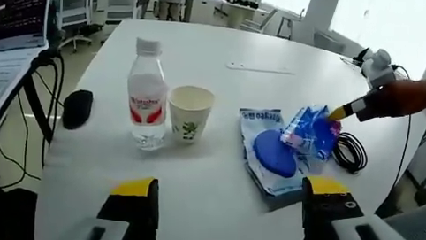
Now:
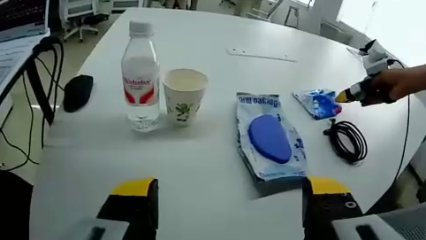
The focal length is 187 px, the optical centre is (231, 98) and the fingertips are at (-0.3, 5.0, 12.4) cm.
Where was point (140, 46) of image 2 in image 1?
[148, 64]
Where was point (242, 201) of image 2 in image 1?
[250, 216]
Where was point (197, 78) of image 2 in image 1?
[204, 96]
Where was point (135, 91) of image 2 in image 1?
[142, 111]
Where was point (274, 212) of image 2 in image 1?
[282, 225]
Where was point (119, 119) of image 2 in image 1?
[122, 136]
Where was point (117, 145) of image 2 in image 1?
[120, 164]
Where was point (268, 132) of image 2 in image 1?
[272, 147]
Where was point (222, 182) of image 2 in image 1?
[231, 199]
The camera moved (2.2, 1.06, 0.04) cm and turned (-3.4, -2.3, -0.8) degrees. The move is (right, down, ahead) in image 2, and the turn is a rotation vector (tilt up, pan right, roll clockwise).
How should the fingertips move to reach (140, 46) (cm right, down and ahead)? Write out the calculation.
In image 1: (148, 64)
Lens distortion: too large to triangulate
Depth ≈ 20.5 cm
Right of the camera ≈ -11.1 cm
Down from the camera ≈ -6.3 cm
From the fingertips = (right, down, depth) - fingertips = (-11.1, -6.3, 20.5) - (-0.3, 5.0, 12.4) = (-10.8, -11.3, 8.1) cm
Between the fingers? no
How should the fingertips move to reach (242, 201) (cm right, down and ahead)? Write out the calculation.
In image 1: (250, 216)
Lens distortion: too large to triangulate
Depth ≈ 23.2 cm
Right of the camera ≈ 1.6 cm
Down from the camera ≈ 14.4 cm
From the fingertips = (right, down, depth) - fingertips = (1.6, 14.4, 23.2) - (-0.3, 5.0, 12.4) = (1.9, 9.4, 10.8) cm
Between the fingers? no
